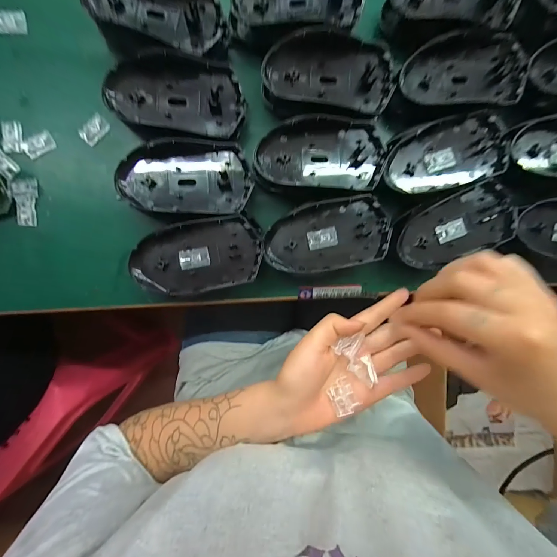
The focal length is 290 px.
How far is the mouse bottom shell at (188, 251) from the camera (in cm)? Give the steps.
Opposite edges: (129, 272), (262, 242)
True size ~ 12.2 cm
Size in the image = sqrt((262 - 129)**2 + (272 - 242)**2) = 136 px
Depth = focal length * true size / size in the image = 290 * 12.2 / 136 = 26.0 cm
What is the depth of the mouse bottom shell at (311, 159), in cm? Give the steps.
Opposite edges: (253, 154), (386, 154)
True size ~ 11.9 cm
Size in the image = 386 - 253 = 133 px
Depth = focal length * true size / size in the image = 290 * 11.9 / 133 = 25.9 cm
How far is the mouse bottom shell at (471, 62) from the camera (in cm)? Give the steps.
Opposite edges: (400, 71), (527, 71)
True size ~ 11.3 cm
Size in the image = 527 - 400 = 127 px
Depth = focal length * true size / size in the image = 290 * 11.3 / 127 = 25.8 cm
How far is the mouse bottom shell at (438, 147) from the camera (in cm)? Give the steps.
Opposite edges: (382, 175), (508, 144)
True size ~ 11.8 cm
Size in the image = sqrt((508 - 382)**2 + (175 - 144)**2) = 130 px
Depth = focal length * true size / size in the image = 290 * 11.8 / 130 = 26.3 cm
